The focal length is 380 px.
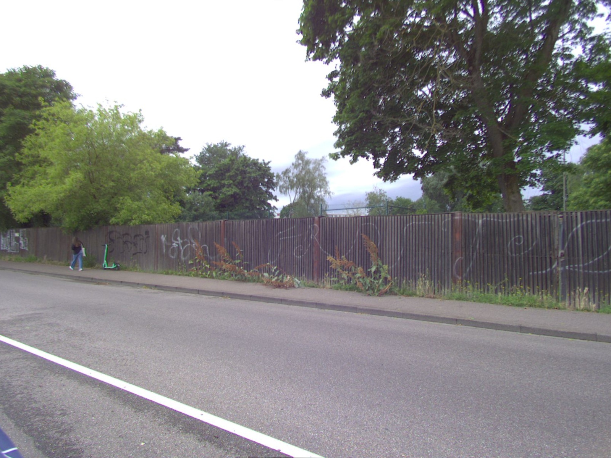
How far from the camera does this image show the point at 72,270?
1678cm

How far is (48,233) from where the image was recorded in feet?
70.8

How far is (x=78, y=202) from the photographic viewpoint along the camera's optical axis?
16528 mm

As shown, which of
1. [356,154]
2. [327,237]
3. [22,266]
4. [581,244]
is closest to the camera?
[581,244]

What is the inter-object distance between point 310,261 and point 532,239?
5.74 m

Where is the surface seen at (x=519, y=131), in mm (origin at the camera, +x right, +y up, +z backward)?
(8382, 3730, -15574)

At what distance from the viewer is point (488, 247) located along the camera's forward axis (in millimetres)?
9133

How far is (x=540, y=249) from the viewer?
8565 millimetres

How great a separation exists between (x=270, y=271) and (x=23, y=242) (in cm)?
2015

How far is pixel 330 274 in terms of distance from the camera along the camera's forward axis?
11215 mm

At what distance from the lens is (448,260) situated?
9.64m

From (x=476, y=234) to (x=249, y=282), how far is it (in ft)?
22.4

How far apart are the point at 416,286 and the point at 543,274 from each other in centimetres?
272

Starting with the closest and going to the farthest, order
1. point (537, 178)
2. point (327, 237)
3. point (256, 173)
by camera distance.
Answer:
1. point (327, 237)
2. point (537, 178)
3. point (256, 173)

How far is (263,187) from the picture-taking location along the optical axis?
72.9m

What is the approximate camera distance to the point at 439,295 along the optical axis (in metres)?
9.46

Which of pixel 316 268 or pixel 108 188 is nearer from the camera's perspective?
pixel 316 268

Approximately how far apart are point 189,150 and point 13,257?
53061mm

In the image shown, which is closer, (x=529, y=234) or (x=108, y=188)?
(x=529, y=234)

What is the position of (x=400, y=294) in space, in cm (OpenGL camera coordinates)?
(239, -163, -986)

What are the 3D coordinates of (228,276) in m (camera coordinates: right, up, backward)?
(-2.74, -1.65, -13.42)

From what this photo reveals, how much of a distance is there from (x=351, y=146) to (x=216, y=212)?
51.3 metres
